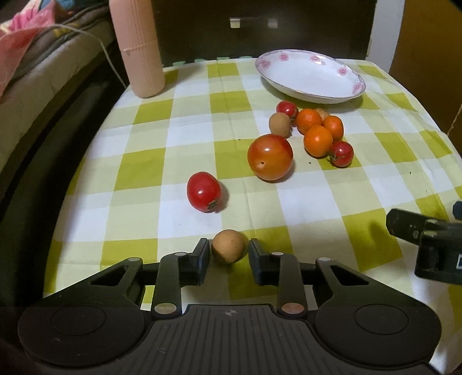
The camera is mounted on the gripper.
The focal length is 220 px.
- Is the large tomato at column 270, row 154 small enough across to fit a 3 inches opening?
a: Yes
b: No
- a
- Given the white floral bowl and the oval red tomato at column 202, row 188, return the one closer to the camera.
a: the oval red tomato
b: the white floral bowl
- a
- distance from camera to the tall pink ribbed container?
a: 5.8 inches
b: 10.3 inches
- b
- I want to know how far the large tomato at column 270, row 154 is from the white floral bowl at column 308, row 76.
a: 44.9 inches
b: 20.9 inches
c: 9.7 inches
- c
